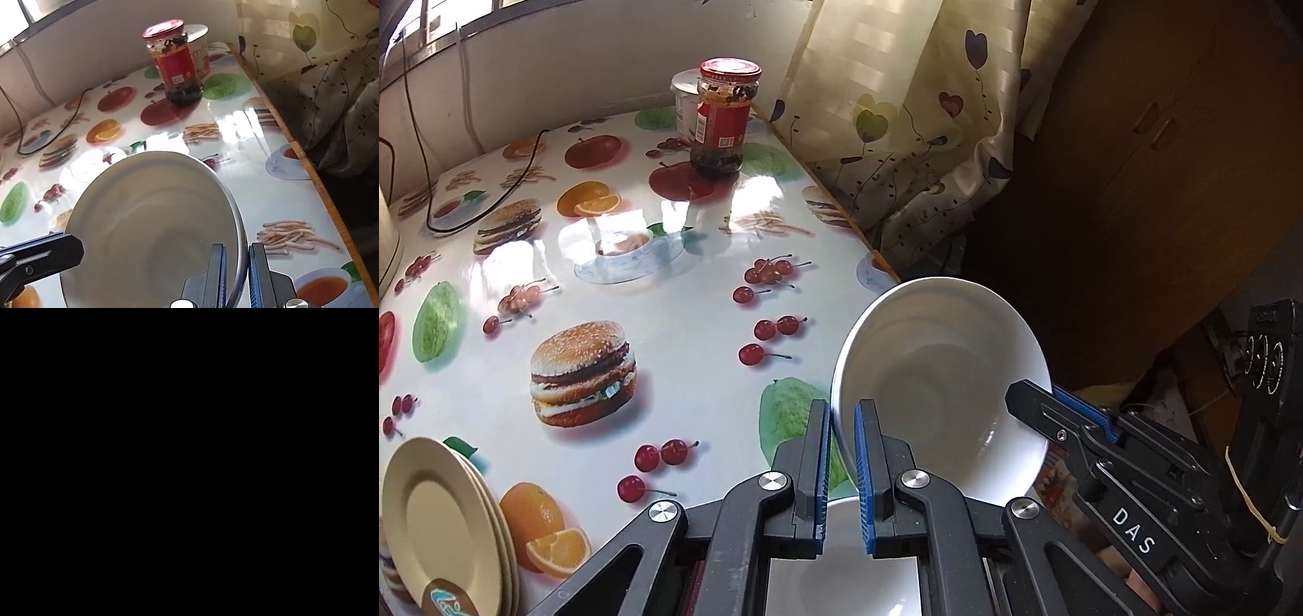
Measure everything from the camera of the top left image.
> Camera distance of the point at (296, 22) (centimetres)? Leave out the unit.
41.7
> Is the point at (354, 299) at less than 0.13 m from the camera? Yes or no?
No.
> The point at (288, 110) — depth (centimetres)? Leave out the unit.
55.3
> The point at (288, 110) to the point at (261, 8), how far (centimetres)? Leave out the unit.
22.0
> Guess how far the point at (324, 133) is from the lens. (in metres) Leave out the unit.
0.486
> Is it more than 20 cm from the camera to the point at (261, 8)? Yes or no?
Yes.
